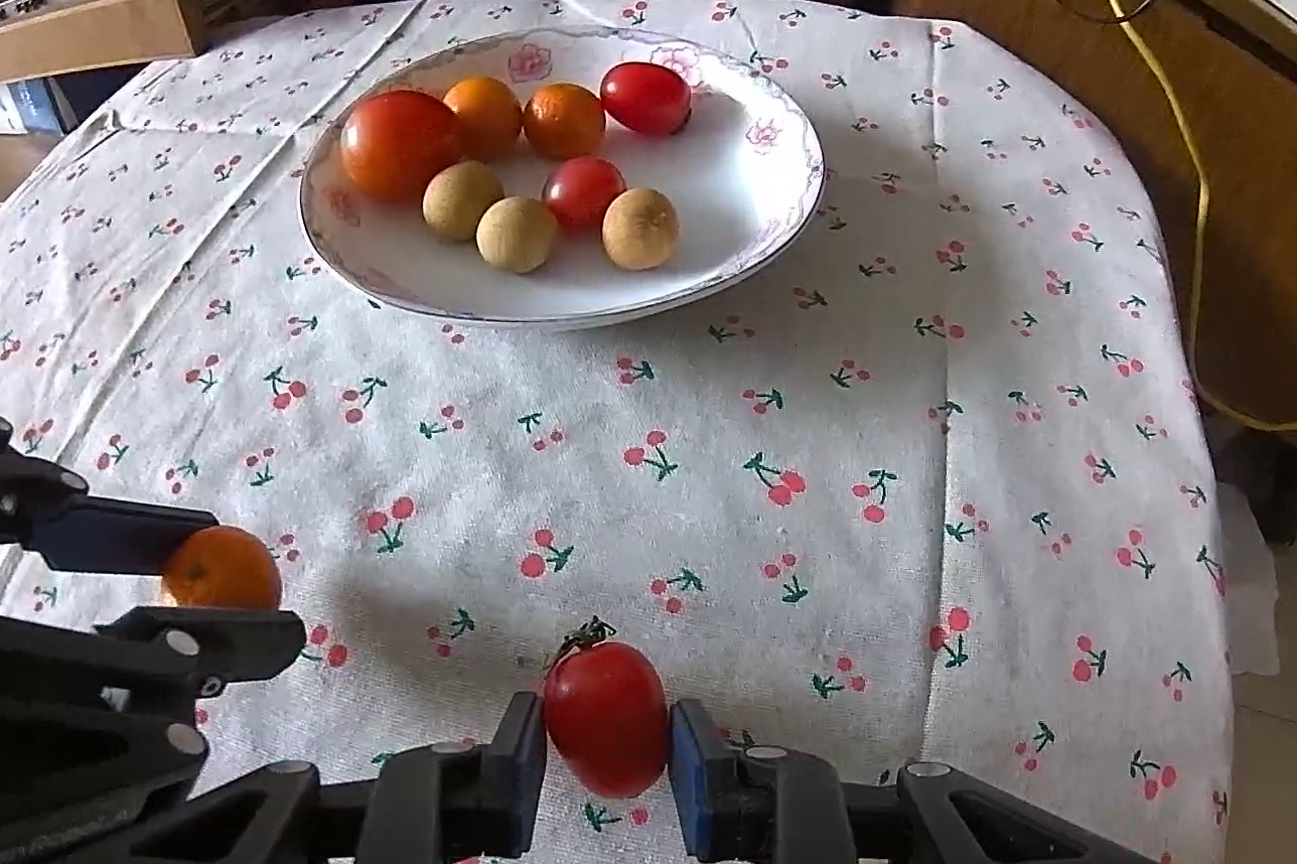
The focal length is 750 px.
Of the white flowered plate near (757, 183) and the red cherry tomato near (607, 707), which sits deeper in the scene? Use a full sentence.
Comparing the white flowered plate near (757, 183) with the red cherry tomato near (607, 707), the object at greater depth is the white flowered plate.

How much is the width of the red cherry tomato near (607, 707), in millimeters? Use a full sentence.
Width-wise, the red cherry tomato near (607, 707) comes in at 25 millimeters.

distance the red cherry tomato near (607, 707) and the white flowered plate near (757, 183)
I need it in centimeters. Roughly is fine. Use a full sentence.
The red cherry tomato near (607, 707) and the white flowered plate near (757, 183) are 20 centimeters apart.

